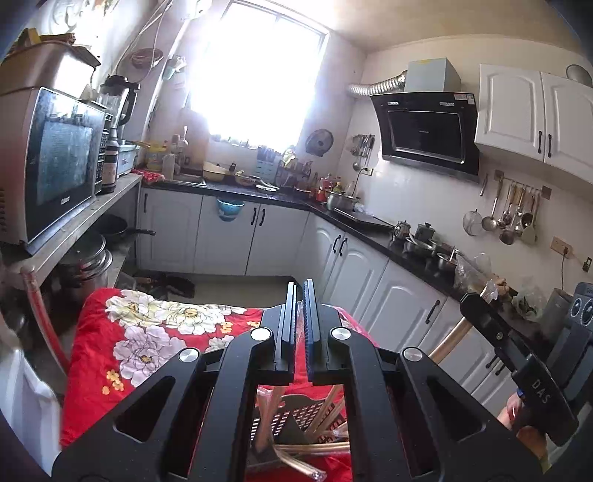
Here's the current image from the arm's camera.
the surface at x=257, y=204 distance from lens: 1.57 m.
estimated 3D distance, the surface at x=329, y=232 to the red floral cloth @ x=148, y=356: 1.38 m.
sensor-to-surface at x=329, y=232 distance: 1.59 m.
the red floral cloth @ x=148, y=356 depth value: 0.35 m.
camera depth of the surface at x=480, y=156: 0.99 m.
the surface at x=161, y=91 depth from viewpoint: 1.34 m.
